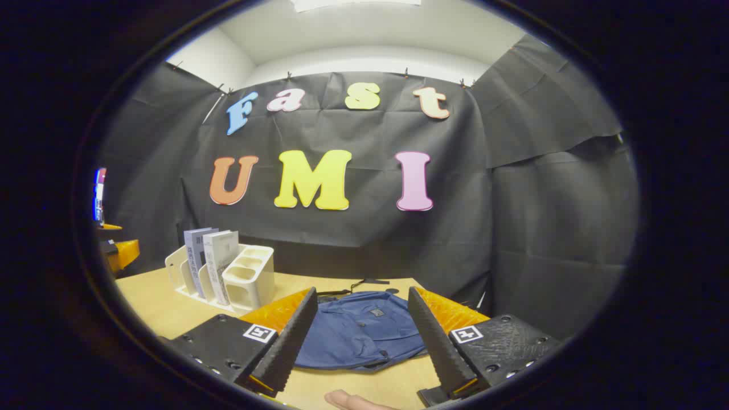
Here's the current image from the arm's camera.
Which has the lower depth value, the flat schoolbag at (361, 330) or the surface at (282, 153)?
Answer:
the flat schoolbag at (361, 330)
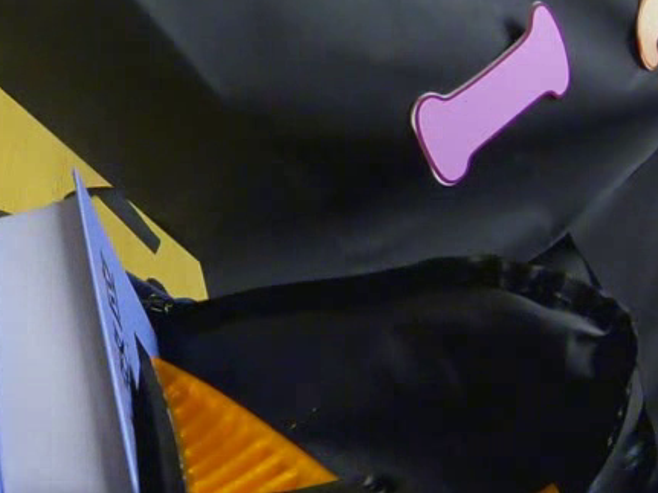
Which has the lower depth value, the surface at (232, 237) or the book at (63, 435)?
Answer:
the book at (63, 435)
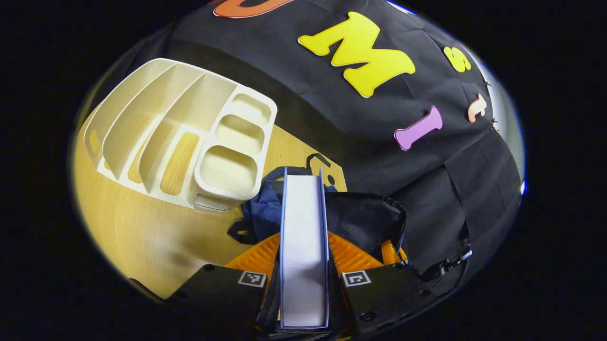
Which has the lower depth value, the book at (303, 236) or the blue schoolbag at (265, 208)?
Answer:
the book
